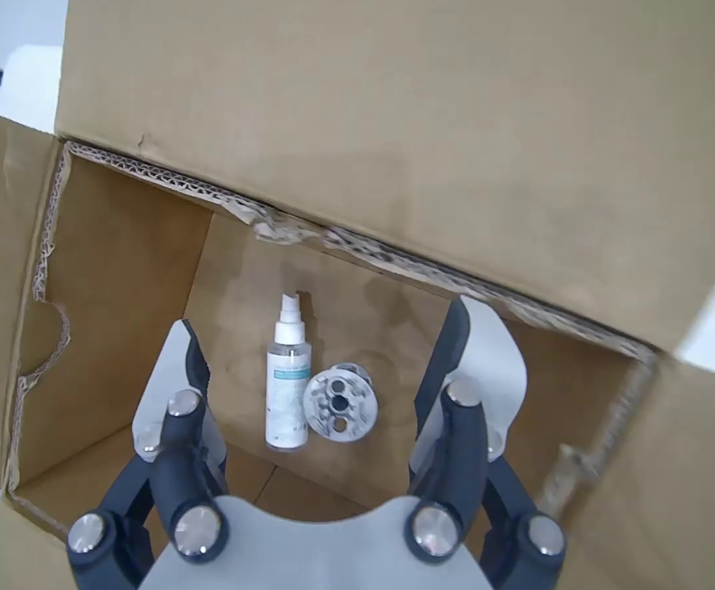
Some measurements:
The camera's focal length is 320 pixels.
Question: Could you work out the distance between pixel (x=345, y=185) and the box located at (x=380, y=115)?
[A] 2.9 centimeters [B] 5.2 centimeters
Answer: [A]

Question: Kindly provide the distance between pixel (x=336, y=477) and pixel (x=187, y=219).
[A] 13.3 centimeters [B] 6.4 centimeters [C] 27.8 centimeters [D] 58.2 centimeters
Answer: [C]

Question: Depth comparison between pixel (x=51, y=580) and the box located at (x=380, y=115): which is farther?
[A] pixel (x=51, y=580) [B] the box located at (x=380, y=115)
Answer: [A]

